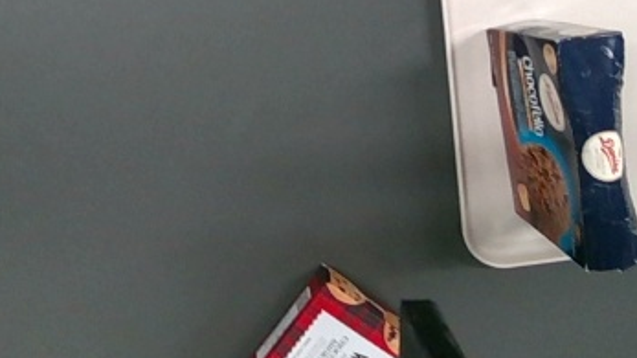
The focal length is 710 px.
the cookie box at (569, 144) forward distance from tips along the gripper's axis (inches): 8.1
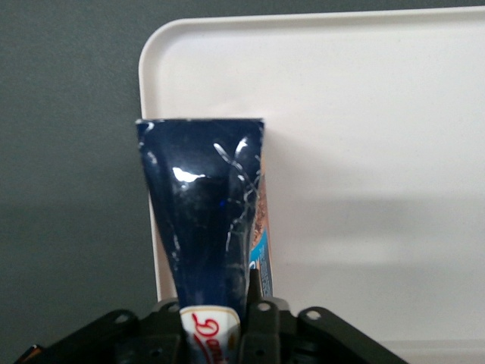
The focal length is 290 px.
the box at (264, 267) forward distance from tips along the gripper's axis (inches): 0.3
